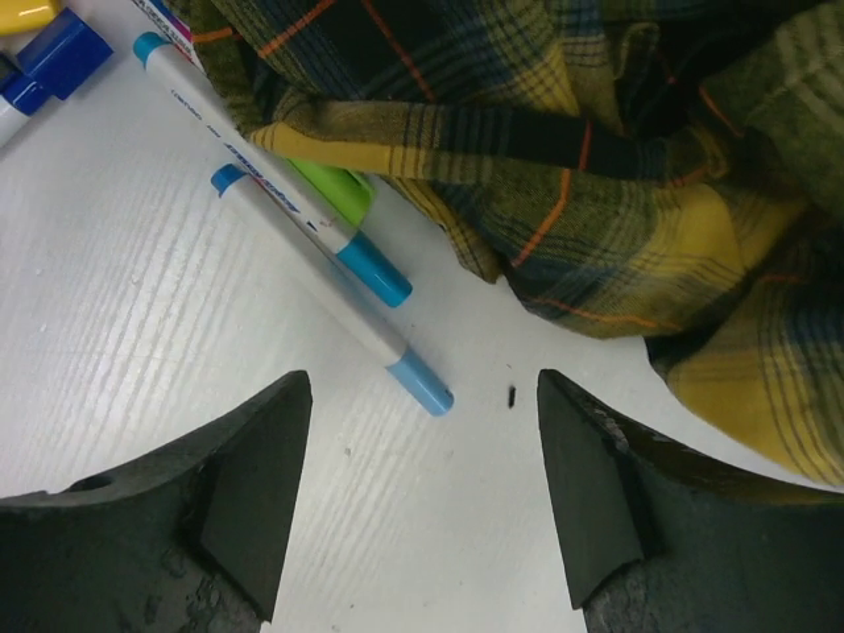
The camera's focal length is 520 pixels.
the pen seen at 314,271 left or right of hand: Left
fingers to the pen seen at 314,271 forward along the approach axis: 5.0 cm
the blue cap seen at 412,372 separation from fingertips: 5.0 cm
